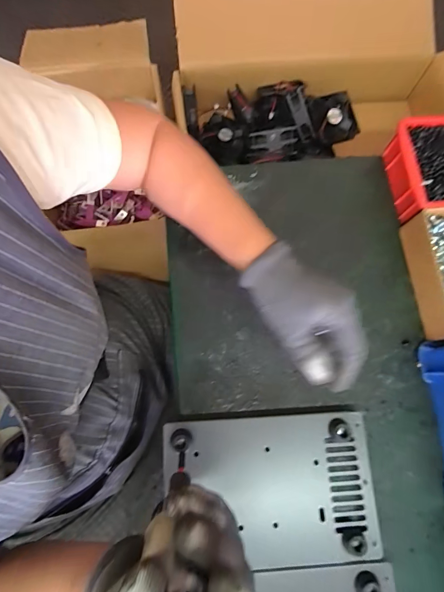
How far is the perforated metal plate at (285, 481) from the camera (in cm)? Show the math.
Edge pixels: (164, 488), (373, 488)
Actual span: about 22.9 cm
Apparent span = 373 - 164 = 209 px
Focal length: about 320 px
Depth = focal length * actual span / apparent span = 320 * 22.9 / 209 = 35.1 cm
